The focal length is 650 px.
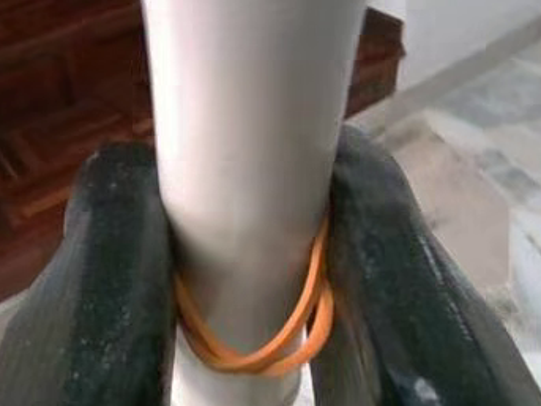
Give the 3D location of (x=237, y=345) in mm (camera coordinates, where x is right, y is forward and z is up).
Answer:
(-5, 87, -18)

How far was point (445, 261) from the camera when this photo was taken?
0.253ft

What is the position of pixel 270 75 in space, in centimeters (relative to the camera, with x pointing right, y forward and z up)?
(0.0, 6.2, 1.2)

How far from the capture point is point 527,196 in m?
1.259

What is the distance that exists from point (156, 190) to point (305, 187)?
1.9 cm

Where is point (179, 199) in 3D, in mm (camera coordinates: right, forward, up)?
(-10, 74, 0)

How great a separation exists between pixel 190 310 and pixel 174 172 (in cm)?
1.9

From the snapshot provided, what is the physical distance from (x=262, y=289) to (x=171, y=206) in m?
0.016

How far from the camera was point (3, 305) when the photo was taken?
3.077 ft

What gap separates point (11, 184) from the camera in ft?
3.252

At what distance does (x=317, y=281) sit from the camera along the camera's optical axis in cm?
8.2

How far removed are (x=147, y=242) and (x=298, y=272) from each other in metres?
0.021

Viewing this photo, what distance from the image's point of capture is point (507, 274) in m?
1.115

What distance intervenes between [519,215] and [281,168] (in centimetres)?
123.3

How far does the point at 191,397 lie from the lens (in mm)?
100

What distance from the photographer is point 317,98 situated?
2.60 inches

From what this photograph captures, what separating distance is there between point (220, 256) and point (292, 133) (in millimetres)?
19

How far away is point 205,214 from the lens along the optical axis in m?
0.073
